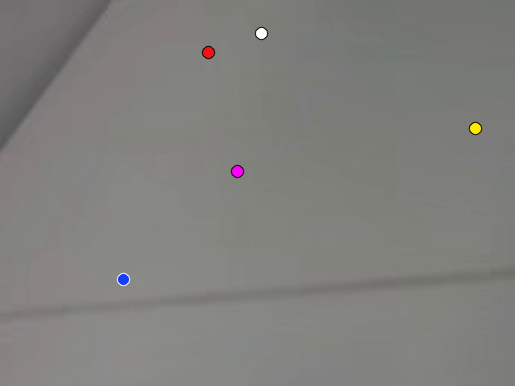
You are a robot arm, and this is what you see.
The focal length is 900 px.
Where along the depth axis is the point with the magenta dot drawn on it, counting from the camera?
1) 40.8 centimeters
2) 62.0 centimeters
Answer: 2) 62.0 centimeters
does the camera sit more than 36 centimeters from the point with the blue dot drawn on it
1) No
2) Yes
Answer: 2) Yes
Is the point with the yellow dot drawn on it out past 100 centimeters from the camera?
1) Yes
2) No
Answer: 2) No
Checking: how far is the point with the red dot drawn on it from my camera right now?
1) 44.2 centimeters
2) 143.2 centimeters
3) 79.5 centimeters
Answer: 3) 79.5 centimeters
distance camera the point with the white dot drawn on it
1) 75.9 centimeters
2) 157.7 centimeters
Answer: 1) 75.9 centimeters
